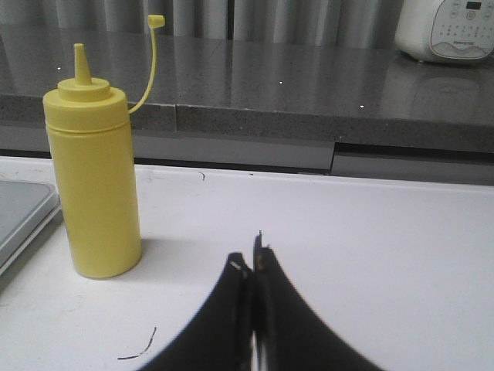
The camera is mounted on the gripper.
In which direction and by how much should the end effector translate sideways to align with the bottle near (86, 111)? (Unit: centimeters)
12.0cm left.
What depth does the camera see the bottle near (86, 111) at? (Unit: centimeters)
27.9cm.
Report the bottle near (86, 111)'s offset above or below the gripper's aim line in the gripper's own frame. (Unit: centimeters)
1.7cm up.
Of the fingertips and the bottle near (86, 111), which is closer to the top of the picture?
The bottle near (86, 111).
